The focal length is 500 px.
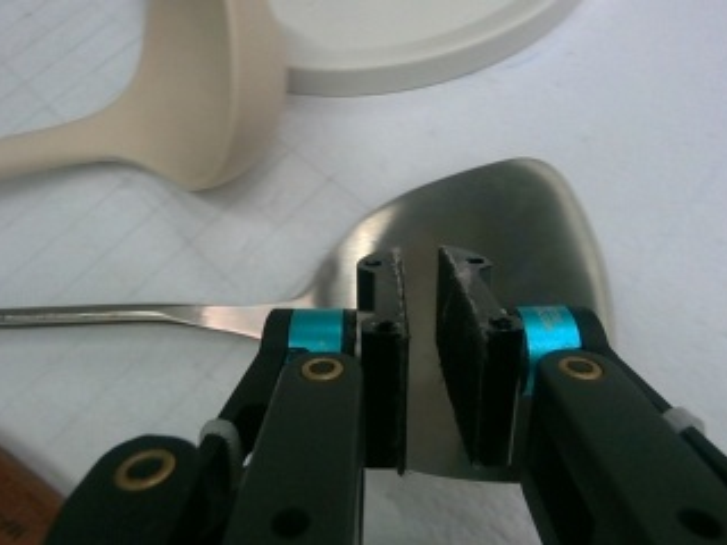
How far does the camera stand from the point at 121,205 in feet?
0.574

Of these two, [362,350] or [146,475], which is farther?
[362,350]

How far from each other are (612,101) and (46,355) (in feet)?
0.669

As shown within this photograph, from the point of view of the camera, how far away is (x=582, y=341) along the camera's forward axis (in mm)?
76

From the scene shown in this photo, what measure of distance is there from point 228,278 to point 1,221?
3.65 inches

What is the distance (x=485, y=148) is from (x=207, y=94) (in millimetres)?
92

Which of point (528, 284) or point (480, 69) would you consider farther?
point (480, 69)

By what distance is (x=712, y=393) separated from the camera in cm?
12.7

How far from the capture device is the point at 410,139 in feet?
0.564

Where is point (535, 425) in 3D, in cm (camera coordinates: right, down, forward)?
(2.5, 2.3, 7.2)

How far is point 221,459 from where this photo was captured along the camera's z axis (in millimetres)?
62

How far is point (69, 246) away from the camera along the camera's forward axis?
17.0cm

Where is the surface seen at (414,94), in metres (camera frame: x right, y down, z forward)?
(0.019, -0.065, 0.180)

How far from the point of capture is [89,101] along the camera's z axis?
0.199m

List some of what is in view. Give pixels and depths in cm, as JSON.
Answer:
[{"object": "steel blade", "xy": [523, 228], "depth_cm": 13.7}]

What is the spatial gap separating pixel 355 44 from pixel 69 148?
107 mm

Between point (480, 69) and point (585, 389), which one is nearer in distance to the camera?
point (585, 389)

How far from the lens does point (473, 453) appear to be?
0.265ft
